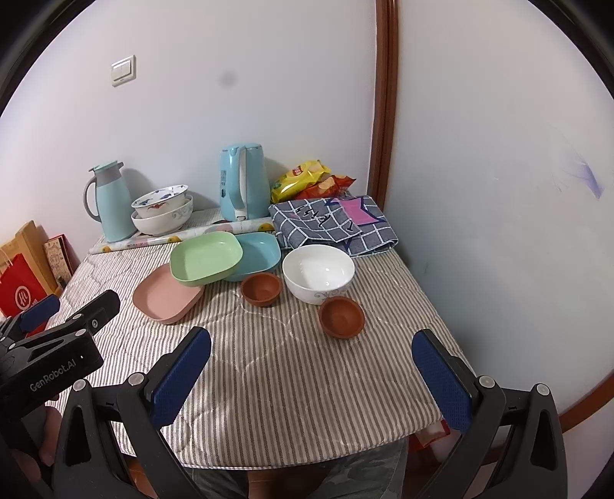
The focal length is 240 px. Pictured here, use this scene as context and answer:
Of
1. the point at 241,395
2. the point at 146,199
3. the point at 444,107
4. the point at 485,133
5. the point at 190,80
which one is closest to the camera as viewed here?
the point at 241,395

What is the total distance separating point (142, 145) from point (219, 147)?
0.265 metres

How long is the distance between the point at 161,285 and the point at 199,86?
1.829ft

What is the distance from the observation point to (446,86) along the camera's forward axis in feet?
1.191

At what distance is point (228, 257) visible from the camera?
0.438 metres

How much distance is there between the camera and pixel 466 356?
43.8cm

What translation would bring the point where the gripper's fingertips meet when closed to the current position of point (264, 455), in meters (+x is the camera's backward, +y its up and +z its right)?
(-0.080, -0.198, -0.057)

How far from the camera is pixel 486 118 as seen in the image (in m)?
0.295

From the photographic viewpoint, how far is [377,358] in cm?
32.4

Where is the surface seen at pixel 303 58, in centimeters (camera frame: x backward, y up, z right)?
(-50.1, 59.4, -2.5)

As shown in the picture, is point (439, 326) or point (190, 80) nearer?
point (439, 326)

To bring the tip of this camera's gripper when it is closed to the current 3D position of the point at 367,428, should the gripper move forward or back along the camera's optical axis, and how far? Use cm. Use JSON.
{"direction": "forward", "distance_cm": 11.1}

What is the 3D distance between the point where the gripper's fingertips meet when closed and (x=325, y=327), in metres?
0.213

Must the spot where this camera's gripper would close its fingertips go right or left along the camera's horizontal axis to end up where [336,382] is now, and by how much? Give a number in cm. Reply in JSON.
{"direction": "right", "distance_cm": 3.3}

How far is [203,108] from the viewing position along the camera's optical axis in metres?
0.529

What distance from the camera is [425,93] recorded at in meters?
0.440

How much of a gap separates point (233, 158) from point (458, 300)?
24.30 inches

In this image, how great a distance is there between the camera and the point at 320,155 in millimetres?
706

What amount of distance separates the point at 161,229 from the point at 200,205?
210 millimetres

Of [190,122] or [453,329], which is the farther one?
[190,122]

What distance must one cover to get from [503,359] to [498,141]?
421 millimetres

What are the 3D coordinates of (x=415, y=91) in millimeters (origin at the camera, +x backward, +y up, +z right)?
(-475, 462, 281)

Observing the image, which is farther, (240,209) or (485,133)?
(240,209)

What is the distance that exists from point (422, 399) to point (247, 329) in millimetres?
288

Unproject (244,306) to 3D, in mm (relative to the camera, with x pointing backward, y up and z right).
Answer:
(-400, -79, -118)

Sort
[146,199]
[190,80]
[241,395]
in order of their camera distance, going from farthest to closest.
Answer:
[146,199]
[190,80]
[241,395]

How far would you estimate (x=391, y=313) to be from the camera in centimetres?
39.4
